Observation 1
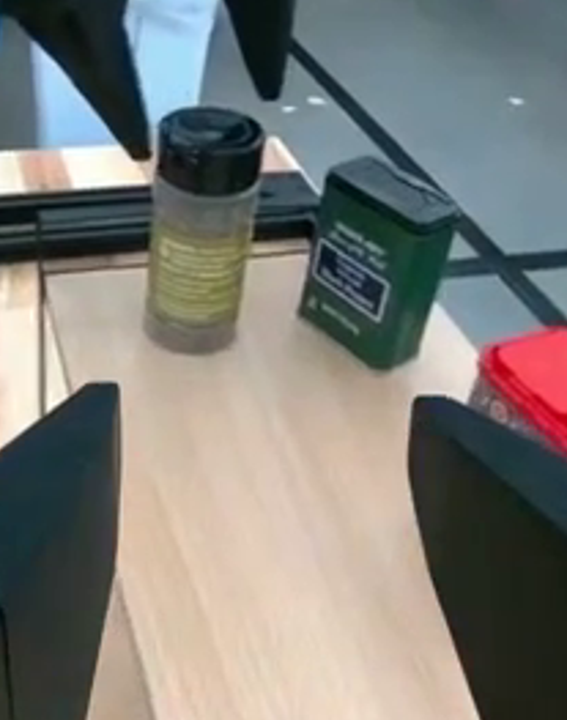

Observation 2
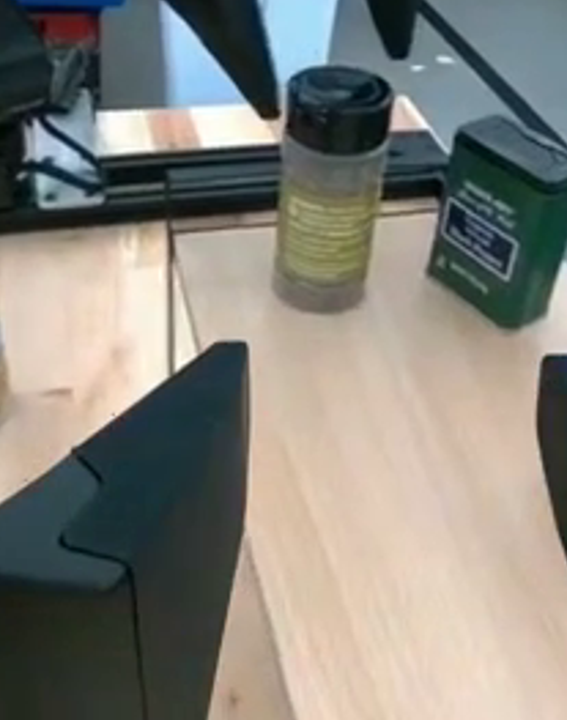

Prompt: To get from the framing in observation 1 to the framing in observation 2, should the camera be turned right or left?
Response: Left.

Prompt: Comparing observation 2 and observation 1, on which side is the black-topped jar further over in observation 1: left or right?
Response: Left.

